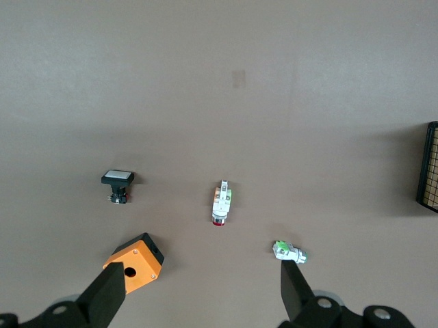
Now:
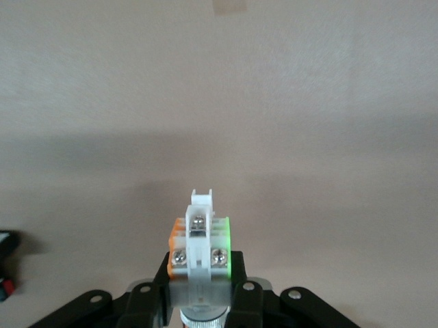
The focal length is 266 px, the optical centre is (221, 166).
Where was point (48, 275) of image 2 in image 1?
[144, 195]
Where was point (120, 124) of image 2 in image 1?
[187, 129]
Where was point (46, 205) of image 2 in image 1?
[149, 161]
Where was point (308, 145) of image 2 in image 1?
[268, 145]
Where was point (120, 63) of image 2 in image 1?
[191, 104]
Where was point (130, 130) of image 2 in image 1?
[191, 132]
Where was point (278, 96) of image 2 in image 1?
[256, 123]
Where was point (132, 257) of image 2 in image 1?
[184, 190]
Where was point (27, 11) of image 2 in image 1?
[156, 80]
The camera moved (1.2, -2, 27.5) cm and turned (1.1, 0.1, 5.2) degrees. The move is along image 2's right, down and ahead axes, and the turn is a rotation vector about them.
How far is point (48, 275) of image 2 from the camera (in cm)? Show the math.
Match in image 1: (144, 195)
Lens distortion: small
Without the rotation = (144, 195) rotated by (-1.1, -0.1, -5.2) degrees = (146, 207)
Shift in x = 146 - 48 = 98 px
Pixels from centre = 146 - 221 = -75 px
Depth = (focal length * move right - pixels from centre * move ahead) / shift = (266 * 1.2 - (-75) * 27.5) / 98 = (319.2 - (-2062.5)) / 98 = 2381.7 / 98 = 24.3 cm
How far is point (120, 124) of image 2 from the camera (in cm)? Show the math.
Match in image 1: (187, 129)
Lens distortion: small
Without the rotation = (187, 129) rotated by (-1.1, -0.1, -5.2) degrees = (184, 137)
Shift in x = 184 - 120 = 64 px
Pixels from centre = 184 - 221 = -37 px
Depth = (focal length * move right - pixels from centre * move ahead) / shift = (266 * 1.2 - (-37) * 27.5) / 64 = (319.2 - (-1017.5)) / 64 = 1336.7 / 64 = 20.9 cm
